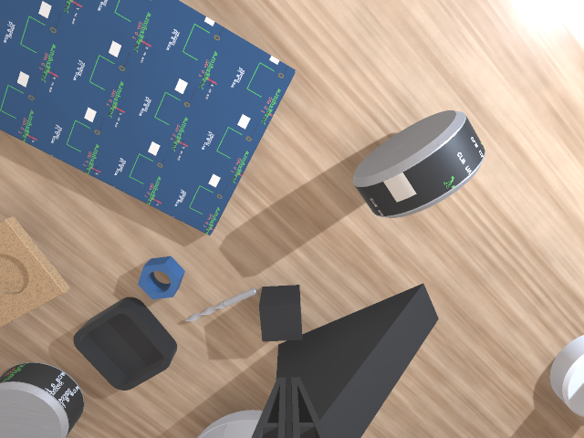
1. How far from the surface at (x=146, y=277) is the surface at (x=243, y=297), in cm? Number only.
8.5
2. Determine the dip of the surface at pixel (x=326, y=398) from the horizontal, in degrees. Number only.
90
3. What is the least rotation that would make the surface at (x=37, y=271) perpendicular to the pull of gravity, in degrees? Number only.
0
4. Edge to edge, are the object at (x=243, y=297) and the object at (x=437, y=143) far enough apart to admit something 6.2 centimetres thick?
yes
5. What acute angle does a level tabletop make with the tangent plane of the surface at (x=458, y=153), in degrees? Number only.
24
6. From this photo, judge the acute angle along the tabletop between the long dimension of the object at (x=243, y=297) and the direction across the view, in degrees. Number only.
25
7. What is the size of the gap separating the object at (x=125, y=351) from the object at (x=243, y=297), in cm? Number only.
2.5
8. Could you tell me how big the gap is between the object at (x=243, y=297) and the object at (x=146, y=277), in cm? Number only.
2.8
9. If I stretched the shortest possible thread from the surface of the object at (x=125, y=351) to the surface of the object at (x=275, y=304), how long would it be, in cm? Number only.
9.0
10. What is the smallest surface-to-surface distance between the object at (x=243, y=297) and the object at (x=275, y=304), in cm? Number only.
0.4
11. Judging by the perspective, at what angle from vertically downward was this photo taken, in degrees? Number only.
17
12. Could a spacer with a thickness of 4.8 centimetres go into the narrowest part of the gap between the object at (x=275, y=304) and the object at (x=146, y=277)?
yes
